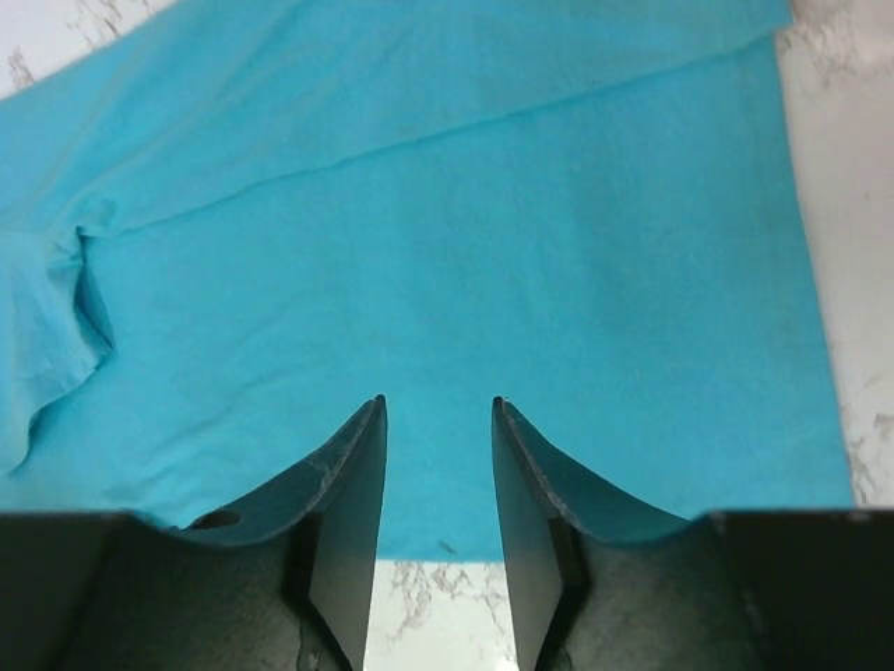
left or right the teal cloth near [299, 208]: Left
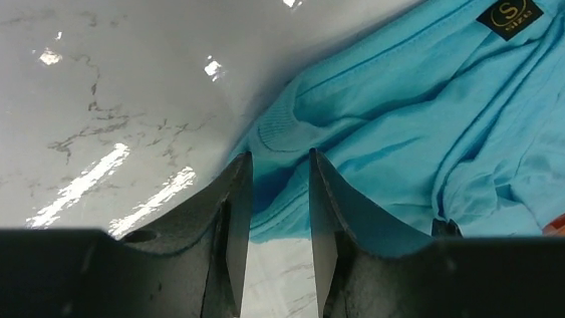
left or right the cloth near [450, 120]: Right
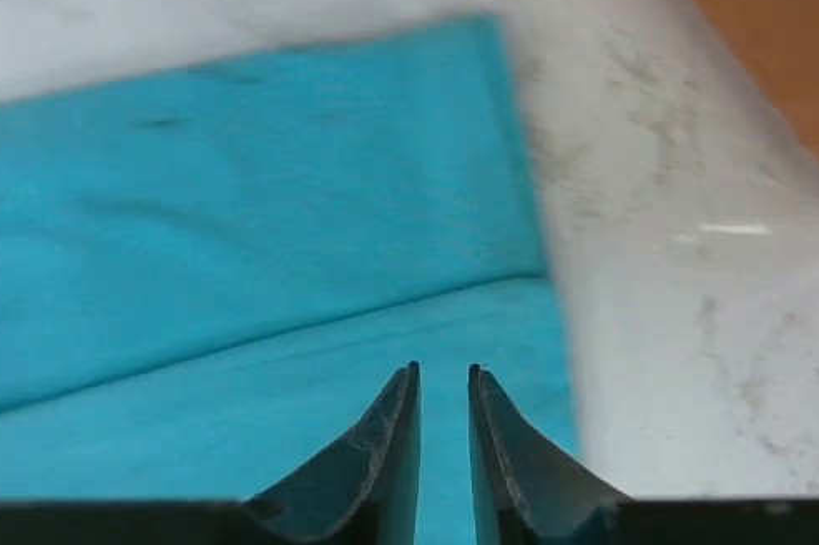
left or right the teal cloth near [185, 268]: Left
